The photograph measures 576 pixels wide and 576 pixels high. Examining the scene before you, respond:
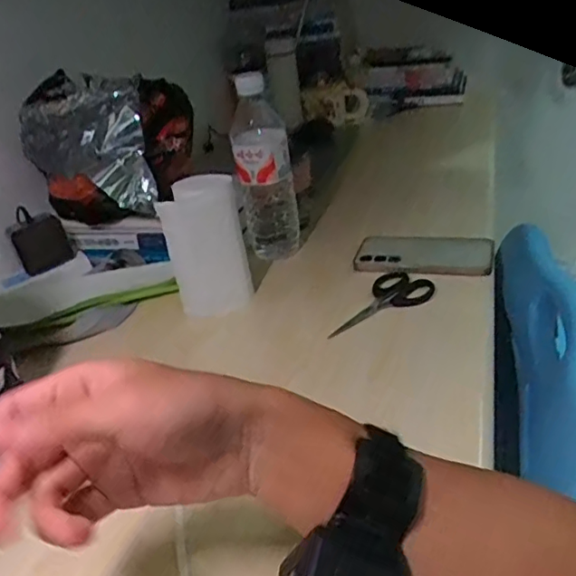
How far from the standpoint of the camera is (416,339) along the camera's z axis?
59.7cm

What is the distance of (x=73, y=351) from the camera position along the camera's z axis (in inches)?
25.07

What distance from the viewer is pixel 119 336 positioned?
2.121ft

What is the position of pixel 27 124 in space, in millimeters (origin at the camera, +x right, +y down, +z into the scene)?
(-324, -204, 708)

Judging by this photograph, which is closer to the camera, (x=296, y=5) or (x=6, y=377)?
(x=6, y=377)

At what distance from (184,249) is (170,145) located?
26.7 cm

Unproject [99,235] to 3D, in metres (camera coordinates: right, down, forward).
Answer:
(-0.265, -0.074, 0.797)

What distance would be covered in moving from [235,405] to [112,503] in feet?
0.285

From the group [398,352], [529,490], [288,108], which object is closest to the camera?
[529,490]

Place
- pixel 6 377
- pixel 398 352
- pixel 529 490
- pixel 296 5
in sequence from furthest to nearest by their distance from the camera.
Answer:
pixel 296 5
pixel 398 352
pixel 6 377
pixel 529 490

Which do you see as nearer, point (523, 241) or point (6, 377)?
point (6, 377)

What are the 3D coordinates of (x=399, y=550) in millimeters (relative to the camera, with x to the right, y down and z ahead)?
(55, 128, 278)

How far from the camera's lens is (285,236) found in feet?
2.410

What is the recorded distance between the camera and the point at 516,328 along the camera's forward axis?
0.616 m

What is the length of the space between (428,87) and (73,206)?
0.756 m

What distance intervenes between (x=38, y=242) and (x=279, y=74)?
80.1 centimetres

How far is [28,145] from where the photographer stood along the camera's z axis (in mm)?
725

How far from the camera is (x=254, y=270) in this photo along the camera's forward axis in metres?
0.770

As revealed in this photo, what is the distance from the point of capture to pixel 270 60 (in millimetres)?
1299

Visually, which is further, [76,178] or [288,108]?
[288,108]

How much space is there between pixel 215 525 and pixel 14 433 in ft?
0.587

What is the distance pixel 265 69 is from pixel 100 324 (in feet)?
2.921

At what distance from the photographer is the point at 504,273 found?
2.145 ft
